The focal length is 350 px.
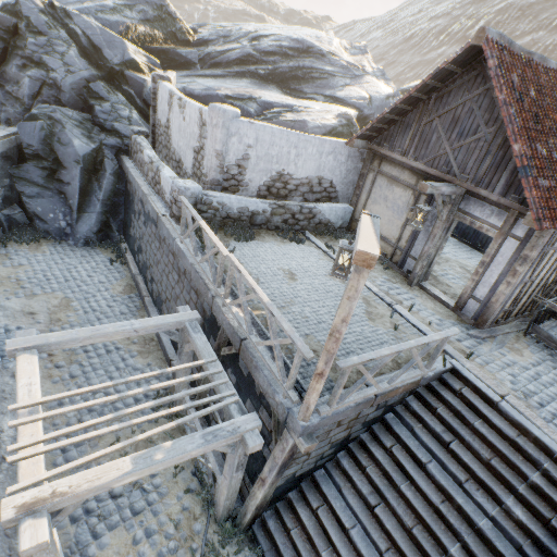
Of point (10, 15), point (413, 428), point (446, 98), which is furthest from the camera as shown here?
point (10, 15)

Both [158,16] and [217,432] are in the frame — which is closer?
[217,432]

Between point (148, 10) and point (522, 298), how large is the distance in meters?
23.9

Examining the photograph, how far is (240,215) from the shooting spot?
10.9 m

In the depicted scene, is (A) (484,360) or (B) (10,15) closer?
(A) (484,360)

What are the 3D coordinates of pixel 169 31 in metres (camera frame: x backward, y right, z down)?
(-21.90, -6.62, -15.00)

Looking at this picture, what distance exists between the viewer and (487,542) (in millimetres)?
5485

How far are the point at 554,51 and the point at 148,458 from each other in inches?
4004

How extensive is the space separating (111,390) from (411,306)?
795cm

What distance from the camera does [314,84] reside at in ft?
72.5

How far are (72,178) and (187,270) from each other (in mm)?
8626

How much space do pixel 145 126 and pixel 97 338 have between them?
12252 mm

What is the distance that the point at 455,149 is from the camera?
876cm

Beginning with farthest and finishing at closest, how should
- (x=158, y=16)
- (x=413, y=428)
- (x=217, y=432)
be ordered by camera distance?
(x=158, y=16) > (x=413, y=428) > (x=217, y=432)

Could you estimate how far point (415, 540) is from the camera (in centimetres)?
581

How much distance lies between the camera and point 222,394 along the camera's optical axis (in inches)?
225

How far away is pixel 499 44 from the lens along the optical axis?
766 cm

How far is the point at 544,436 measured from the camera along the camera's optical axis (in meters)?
6.11

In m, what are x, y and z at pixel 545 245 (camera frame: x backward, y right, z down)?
(-7.73, 5.97, -0.73)

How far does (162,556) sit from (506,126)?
10.6 metres

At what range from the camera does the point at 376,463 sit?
677 cm

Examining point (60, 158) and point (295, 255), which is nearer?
point (295, 255)

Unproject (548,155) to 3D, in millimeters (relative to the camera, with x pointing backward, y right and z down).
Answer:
(-7707, 5957, -2707)
